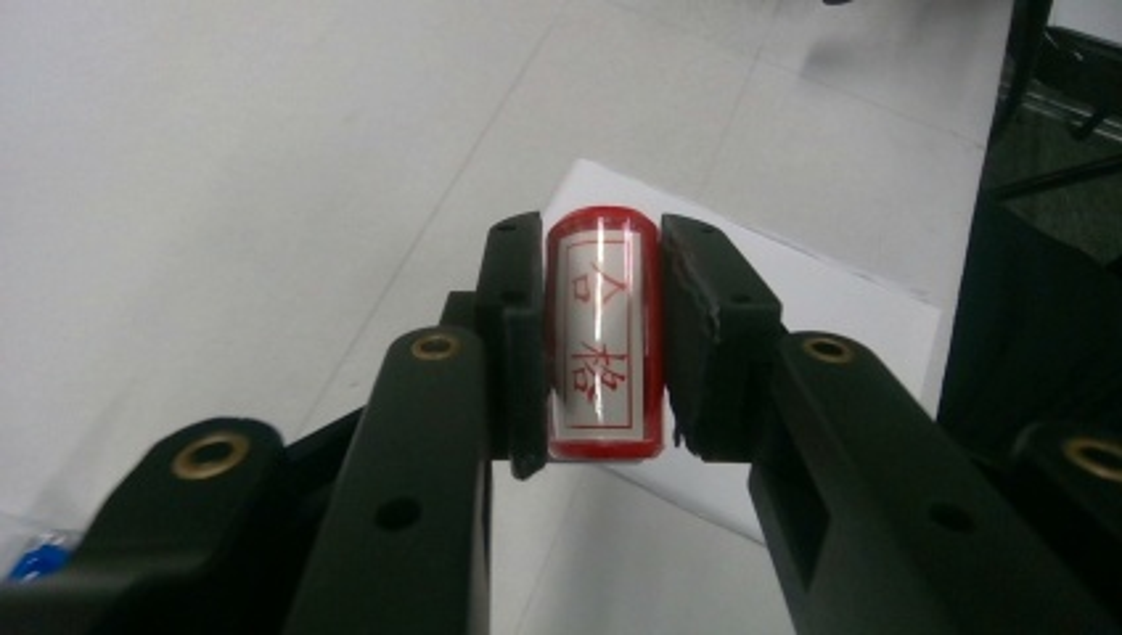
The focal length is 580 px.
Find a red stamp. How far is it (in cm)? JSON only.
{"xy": [604, 332], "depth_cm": 10.3}
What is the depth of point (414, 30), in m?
0.256
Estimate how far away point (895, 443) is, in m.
0.062
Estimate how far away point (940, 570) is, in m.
0.048
